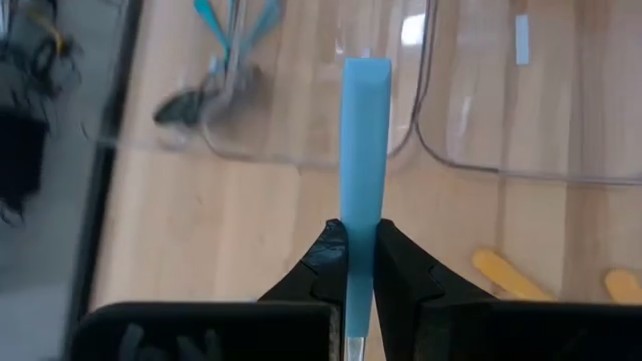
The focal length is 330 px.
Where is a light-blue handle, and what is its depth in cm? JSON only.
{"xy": [366, 71], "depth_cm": 8.9}
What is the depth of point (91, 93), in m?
1.993
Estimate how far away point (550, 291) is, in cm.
25.1
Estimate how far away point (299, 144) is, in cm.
35.5
